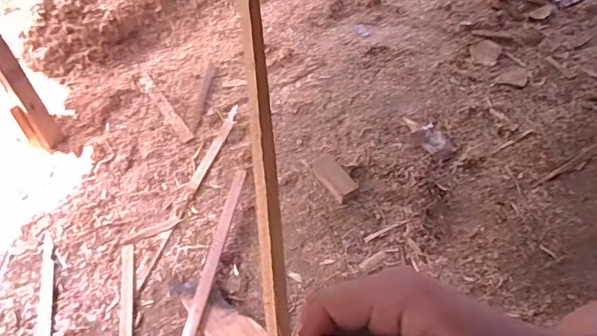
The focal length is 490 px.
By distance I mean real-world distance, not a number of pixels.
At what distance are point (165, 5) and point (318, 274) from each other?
0.940 meters

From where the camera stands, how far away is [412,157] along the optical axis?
1.029 metres

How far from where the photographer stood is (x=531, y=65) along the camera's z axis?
1192mm

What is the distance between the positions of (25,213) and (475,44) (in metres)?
1.130

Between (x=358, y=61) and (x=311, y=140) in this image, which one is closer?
(x=311, y=140)

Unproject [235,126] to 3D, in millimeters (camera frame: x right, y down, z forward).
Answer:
(-145, -97, 1136)

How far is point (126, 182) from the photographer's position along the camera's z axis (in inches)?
41.40

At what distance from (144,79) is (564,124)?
98.8 centimetres

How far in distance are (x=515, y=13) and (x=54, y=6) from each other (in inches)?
46.68

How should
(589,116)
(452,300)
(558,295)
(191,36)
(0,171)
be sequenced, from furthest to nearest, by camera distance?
(191,36)
(0,171)
(589,116)
(558,295)
(452,300)

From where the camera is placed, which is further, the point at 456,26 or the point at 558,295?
the point at 456,26

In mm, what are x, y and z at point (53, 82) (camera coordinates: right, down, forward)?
(-597, -208, 1198)

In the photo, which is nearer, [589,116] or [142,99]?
[589,116]

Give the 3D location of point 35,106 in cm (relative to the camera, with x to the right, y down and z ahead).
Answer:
(-55.6, -12.9, 103.9)

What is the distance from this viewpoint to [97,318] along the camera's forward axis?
33.93 inches

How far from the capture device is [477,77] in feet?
3.884

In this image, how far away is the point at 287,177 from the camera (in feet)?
3.365

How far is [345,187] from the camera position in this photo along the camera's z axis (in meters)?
0.949

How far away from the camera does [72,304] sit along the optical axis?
2.903ft

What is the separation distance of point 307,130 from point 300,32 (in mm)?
405

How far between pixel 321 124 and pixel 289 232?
29.3 cm

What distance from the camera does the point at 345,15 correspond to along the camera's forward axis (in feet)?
4.667

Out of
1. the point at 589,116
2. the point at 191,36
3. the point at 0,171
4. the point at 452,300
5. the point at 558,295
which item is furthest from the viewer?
the point at 191,36
